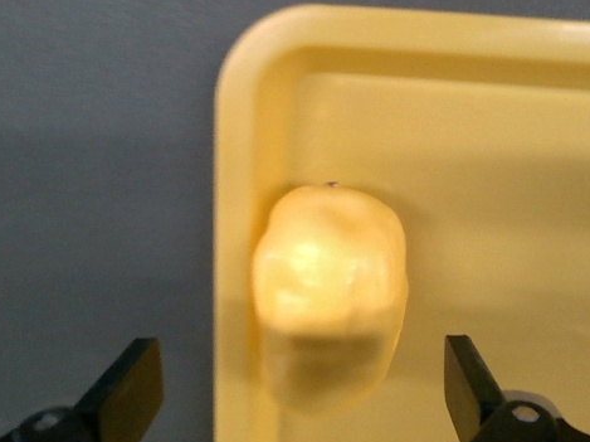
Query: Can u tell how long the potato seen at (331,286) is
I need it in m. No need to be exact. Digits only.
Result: 0.09
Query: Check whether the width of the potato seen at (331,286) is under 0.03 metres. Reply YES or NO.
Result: NO
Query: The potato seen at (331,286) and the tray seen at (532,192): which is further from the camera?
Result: tray
